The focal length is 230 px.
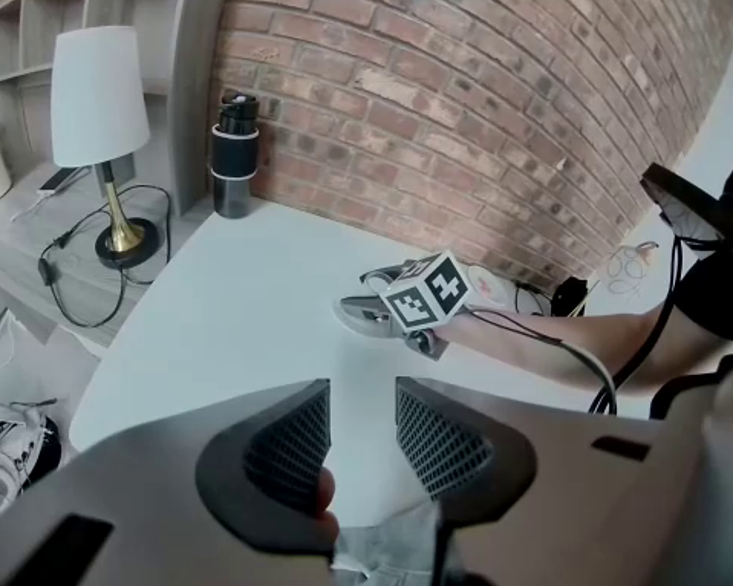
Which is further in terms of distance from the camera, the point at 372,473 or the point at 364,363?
the point at 364,363

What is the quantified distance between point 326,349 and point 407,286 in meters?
0.180

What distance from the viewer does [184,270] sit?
0.342m

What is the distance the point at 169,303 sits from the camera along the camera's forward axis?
298mm

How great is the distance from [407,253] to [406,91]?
15.67 inches

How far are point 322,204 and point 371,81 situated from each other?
0.309 m

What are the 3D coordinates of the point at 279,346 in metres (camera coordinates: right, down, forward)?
(-0.131, 0.083, 0.335)

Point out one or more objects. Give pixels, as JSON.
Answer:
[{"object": "white-shaded lamp", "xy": [101, 112]}]

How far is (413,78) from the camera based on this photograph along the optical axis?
342 millimetres

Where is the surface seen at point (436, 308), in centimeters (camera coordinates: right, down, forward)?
(7.9, 1.8, 25.4)

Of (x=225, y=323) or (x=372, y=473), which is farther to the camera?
(x=225, y=323)

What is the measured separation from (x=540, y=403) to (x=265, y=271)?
669mm

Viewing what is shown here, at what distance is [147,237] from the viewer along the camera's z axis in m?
0.344

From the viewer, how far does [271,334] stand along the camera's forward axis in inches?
13.51

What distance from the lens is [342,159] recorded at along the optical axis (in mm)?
475

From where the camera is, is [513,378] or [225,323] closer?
[225,323]

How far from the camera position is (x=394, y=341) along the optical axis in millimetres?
420

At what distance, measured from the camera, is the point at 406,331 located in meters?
0.304
